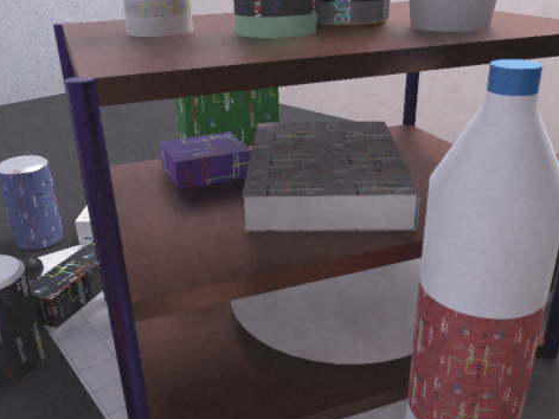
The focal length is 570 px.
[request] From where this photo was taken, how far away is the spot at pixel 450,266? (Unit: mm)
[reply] Around 376 mm
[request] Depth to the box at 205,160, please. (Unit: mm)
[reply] Around 561 mm
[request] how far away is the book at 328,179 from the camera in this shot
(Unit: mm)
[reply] Around 489 mm
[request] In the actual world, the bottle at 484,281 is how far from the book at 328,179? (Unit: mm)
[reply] Around 168 mm
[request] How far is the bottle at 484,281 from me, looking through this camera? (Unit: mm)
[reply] Around 366 mm
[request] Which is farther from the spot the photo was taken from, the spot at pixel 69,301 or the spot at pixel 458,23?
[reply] The spot at pixel 69,301
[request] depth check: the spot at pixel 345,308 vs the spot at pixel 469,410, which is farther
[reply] The spot at pixel 345,308
